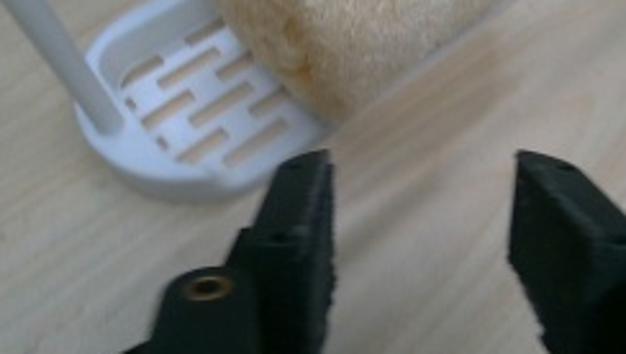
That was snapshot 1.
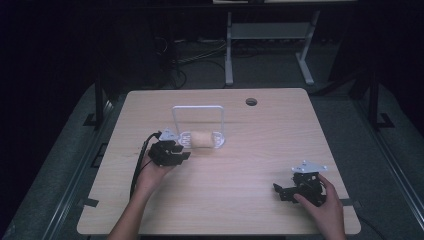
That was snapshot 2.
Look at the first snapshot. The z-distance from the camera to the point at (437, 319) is 14.4 centimeters.
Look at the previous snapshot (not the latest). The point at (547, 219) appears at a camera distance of 8.4 centimeters.
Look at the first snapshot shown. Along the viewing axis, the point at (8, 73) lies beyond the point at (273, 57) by 3.6 centimeters.
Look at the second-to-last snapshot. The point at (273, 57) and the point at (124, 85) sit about 5.6 centimeters from each other.
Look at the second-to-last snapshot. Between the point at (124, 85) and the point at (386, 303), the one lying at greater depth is the point at (124, 85).
